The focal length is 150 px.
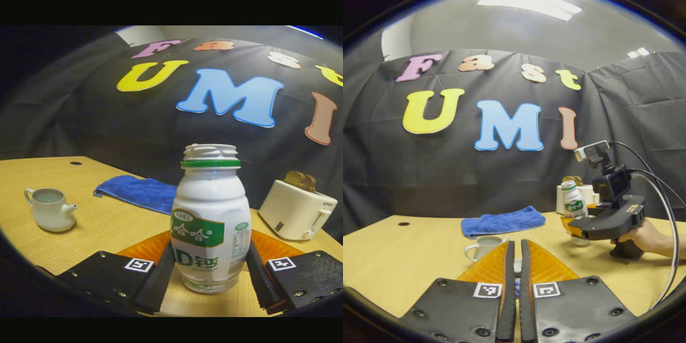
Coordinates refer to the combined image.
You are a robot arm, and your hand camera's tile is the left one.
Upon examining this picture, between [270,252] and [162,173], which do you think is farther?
[162,173]

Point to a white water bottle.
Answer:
(210, 219)

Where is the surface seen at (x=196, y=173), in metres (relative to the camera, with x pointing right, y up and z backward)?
(0.016, -0.002, -0.090)

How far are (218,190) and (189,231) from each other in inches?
1.36

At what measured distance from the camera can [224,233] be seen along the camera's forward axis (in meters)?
0.08

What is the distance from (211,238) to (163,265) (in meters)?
0.04

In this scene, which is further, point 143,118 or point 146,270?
point 143,118

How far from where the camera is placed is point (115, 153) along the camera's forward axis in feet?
1.98

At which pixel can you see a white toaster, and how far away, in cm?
(298, 209), 20.8 cm

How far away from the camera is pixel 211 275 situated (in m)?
0.08

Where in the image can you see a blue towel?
(138, 191)

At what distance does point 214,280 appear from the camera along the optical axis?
0.261 feet

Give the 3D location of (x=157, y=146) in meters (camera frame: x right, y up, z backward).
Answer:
(-0.057, 0.108, -0.535)

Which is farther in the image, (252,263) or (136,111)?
(136,111)

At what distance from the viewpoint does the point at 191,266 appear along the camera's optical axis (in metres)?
0.09

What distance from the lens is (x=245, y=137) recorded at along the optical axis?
0.44 meters

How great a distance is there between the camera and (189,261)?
0.09m

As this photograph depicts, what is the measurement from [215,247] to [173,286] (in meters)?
0.11

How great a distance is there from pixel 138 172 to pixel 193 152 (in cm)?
50.4

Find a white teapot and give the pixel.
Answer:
[49,209]

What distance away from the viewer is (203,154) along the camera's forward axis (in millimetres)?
89
